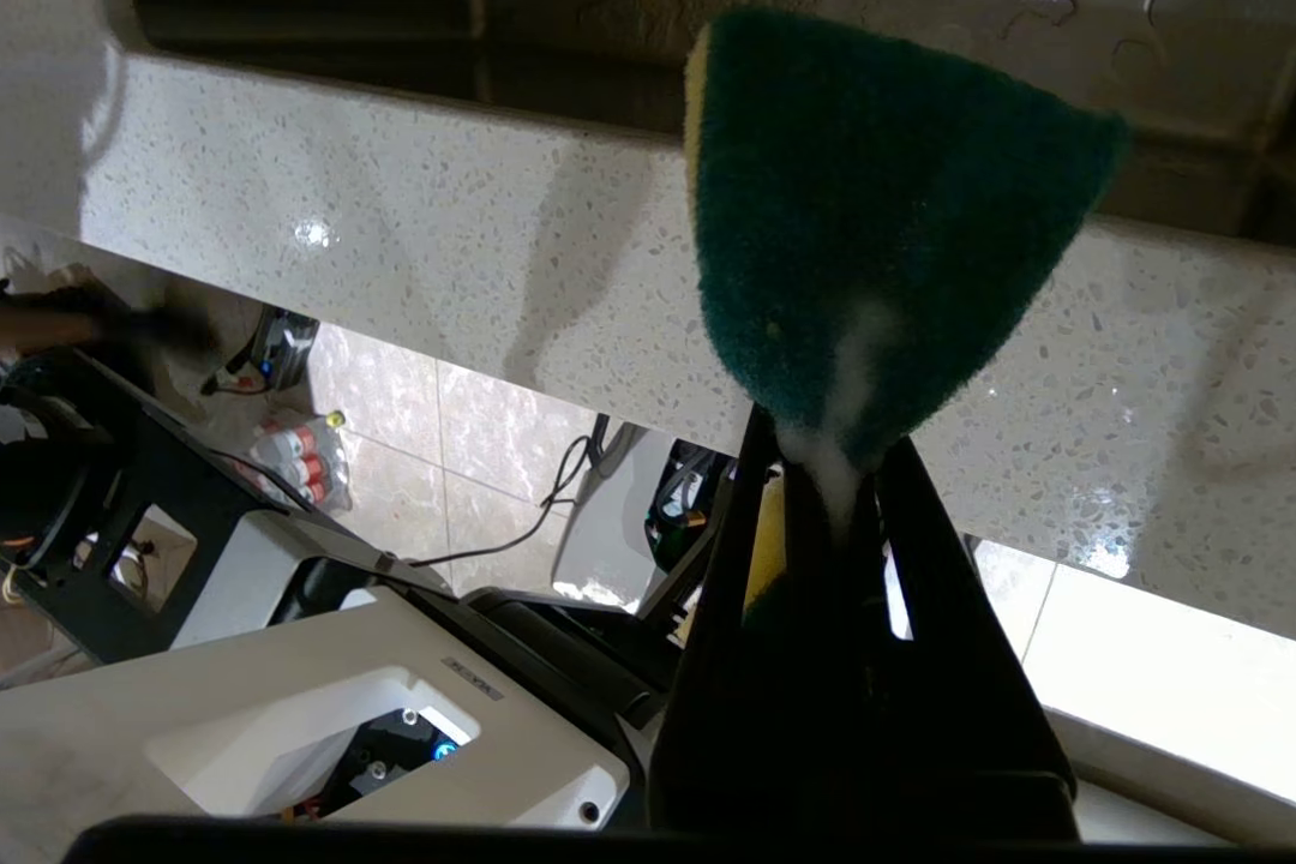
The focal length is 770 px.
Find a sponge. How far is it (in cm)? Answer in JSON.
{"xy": [897, 175], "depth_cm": 9.1}
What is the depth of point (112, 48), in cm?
34.3
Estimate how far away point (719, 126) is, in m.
0.09
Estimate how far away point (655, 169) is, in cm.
24.8
